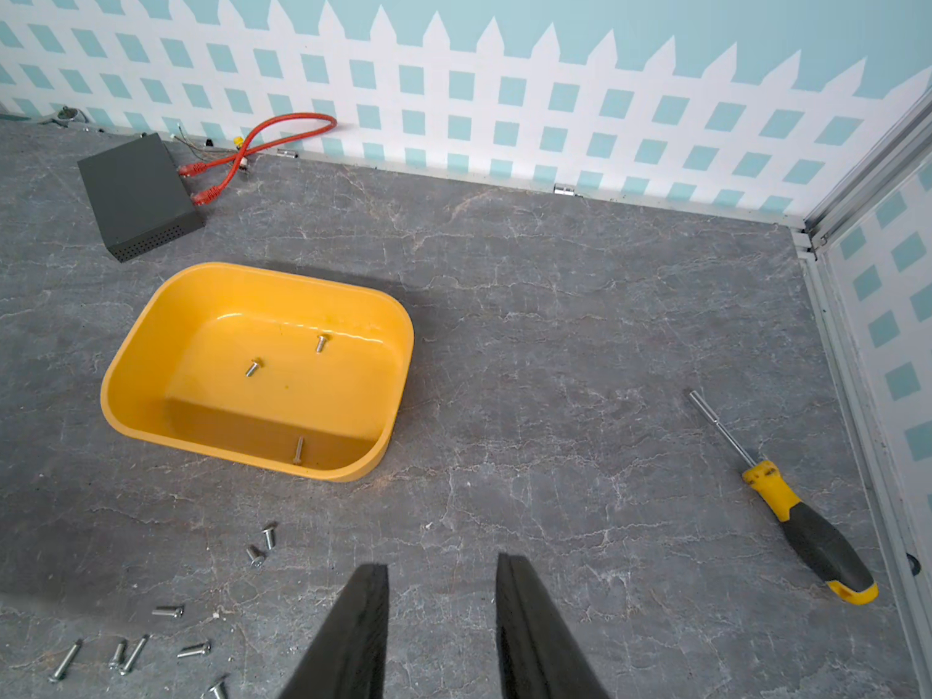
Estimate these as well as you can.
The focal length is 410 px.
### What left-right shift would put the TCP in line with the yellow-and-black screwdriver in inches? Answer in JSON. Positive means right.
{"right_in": 11.6}

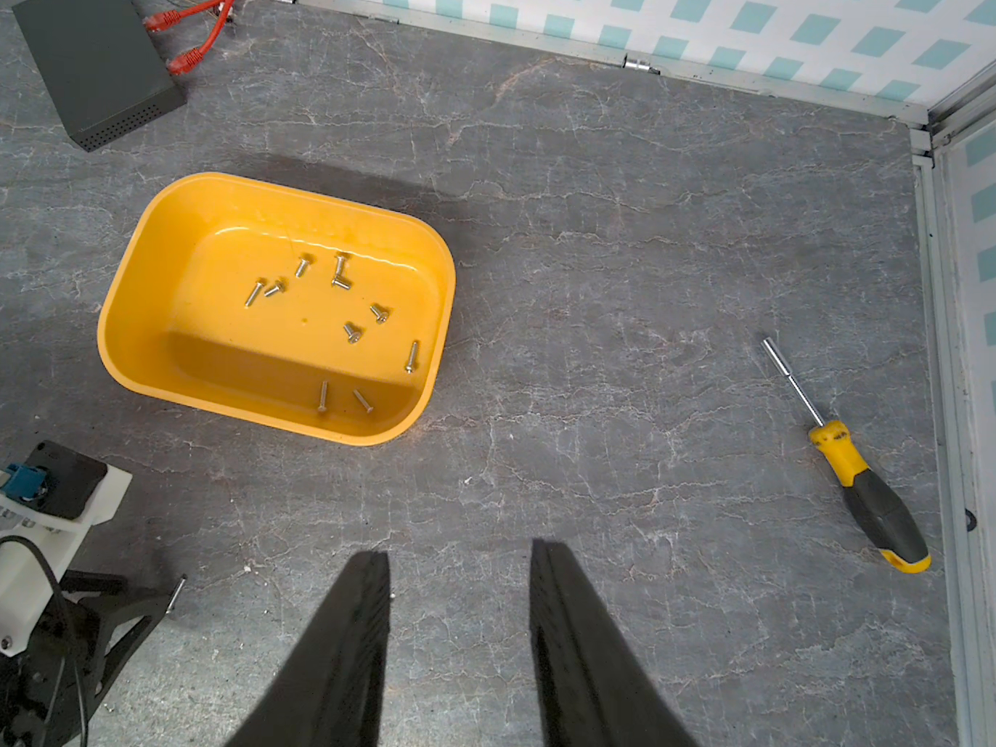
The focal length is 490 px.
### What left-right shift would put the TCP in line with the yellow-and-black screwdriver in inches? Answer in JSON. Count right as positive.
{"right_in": 12.2}

